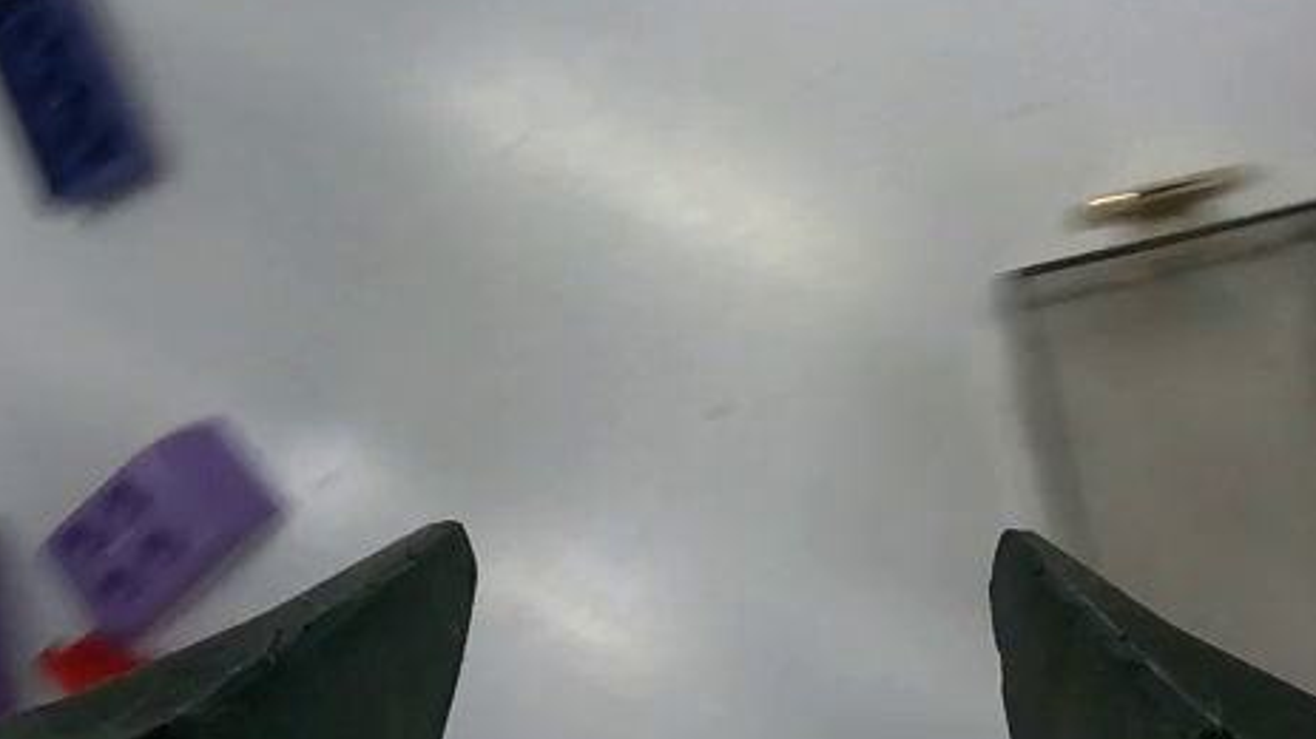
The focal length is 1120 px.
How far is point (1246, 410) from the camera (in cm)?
27.8
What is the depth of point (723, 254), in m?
0.29
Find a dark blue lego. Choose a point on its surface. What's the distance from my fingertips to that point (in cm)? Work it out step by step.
Where the fingertips would meet: pixel (727, 554), depth ≈ 14.9 cm
Dark blue lego: pixel (78, 120), depth ≈ 30.3 cm
Ahead = object depth - fingertip depth = 30.3 - 14.9 = 15.4 cm
Right of the fingertips ≈ -18.3 cm
Down from the fingertips ≈ -9.9 cm
Total distance = √(ahead² + right² + down²) = √(15.4² + (-18.3)² + (-9.9)²) = 25.9 cm
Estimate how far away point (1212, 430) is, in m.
0.28
